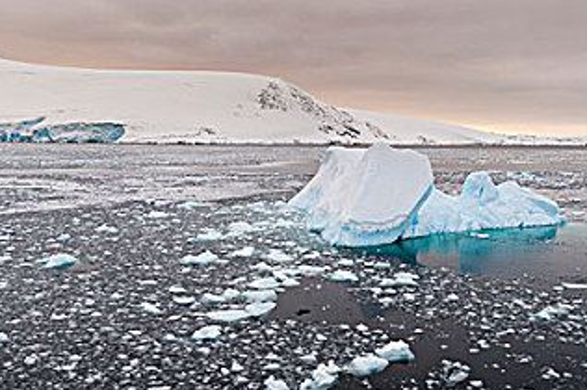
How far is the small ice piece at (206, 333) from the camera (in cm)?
471.1
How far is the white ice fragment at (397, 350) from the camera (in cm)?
435.2
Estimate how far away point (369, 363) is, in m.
4.145
